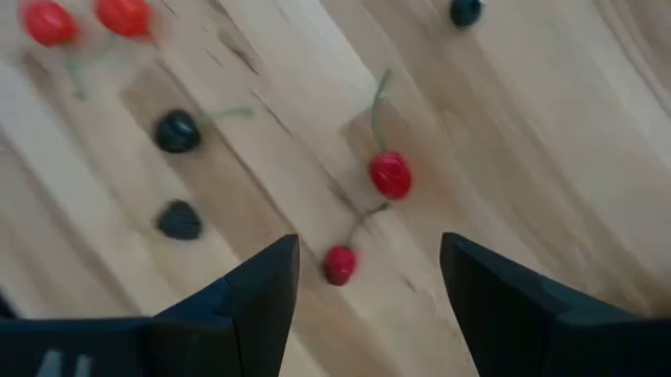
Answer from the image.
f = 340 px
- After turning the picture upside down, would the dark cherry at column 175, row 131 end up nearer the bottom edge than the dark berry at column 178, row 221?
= yes
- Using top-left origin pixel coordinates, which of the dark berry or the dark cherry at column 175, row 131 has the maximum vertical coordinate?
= the dark berry
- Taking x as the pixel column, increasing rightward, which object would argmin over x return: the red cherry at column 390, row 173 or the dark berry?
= the dark berry
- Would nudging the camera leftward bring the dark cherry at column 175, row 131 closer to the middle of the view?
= yes
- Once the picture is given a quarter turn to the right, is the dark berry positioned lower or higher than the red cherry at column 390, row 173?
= higher
